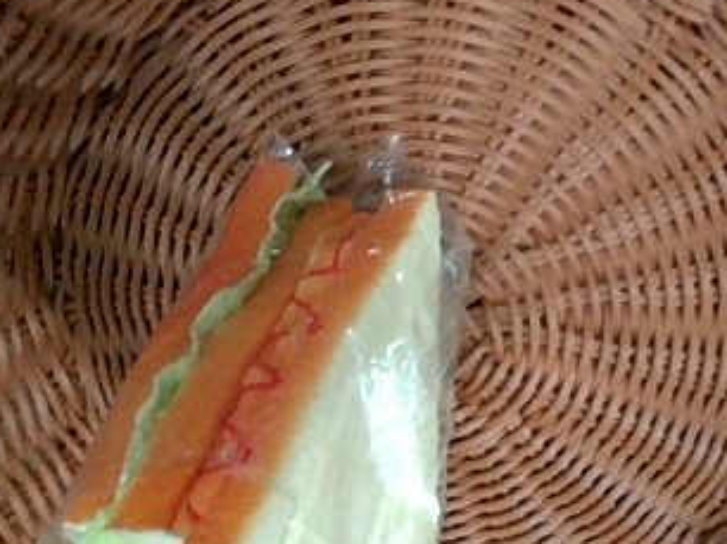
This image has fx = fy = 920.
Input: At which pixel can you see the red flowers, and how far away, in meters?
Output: not in frame
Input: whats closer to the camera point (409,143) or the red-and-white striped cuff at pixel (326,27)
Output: not visible
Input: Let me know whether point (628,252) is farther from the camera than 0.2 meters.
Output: yes
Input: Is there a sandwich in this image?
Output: yes
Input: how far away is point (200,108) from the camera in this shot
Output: around 0.263 meters
